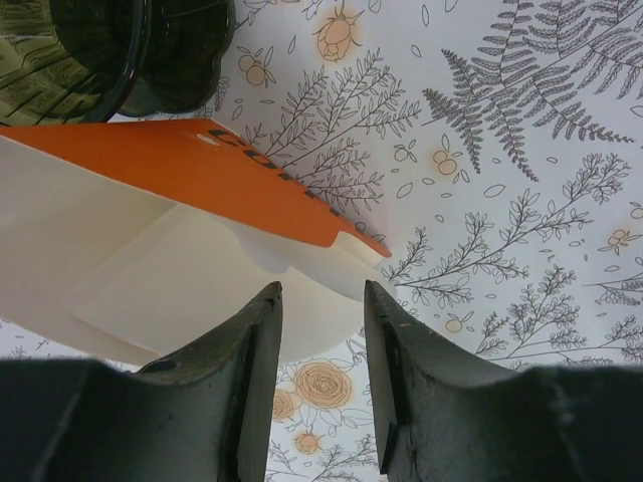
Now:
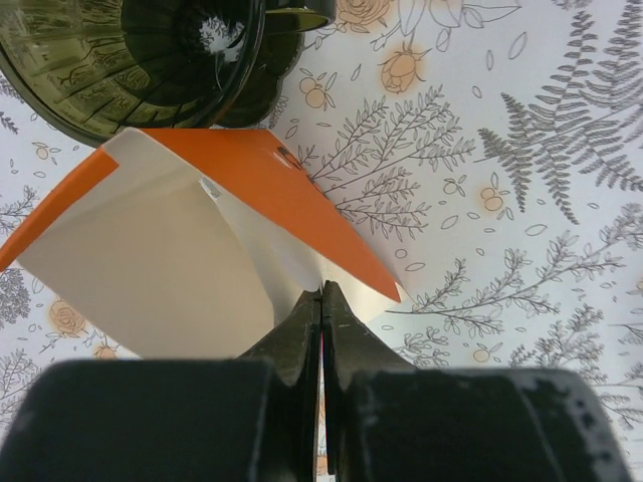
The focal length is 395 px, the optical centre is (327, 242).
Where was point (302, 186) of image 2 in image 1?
[235, 163]
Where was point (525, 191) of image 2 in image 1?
[479, 150]
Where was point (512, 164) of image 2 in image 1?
[462, 123]
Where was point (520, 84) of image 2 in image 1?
[460, 38]
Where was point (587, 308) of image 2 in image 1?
[557, 269]
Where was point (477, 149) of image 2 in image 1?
[423, 111]
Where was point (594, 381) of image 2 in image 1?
[573, 344]
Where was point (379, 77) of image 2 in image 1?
[315, 47]
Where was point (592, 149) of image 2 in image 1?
[543, 99]
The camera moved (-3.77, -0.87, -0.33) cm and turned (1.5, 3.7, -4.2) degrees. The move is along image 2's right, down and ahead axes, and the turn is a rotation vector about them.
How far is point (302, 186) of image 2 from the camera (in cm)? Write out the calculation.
Same point in image 1: (235, 163)
Lens distortion: small
Corrected for the turn = (235, 163) rotated by (-1.5, -3.7, 4.2) degrees = (214, 165)
Shift in x = 214 - 302 = -88 px
Pixels from centre = 214 - 327 = -113 px
Depth = (focal length * move right - pixels from centre * move ahead) / shift = (395 * (-3.77) - (-113) * (-0.33)) / (-88) = (-1489.15 - 37.29) / (-88) = -1526.44 / (-88) = 17.3 cm
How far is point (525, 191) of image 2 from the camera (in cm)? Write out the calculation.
Same point in image 1: (479, 150)
Lens distortion: small
Corrected for the turn = (479, 150) rotated by (-1.5, -3.7, 4.2) degrees = (455, 173)
Shift in x = 455 - 525 = -70 px
Pixels from centre = 455 - 327 = 128 px
Depth = (focal length * move right - pixels from centre * move ahead) / shift = (395 * (-3.77) - 128 * (-0.33)) / (-70) = (-1489.15 - (-42.24)) / (-70) = -1446.91 / (-70) = 20.7 cm
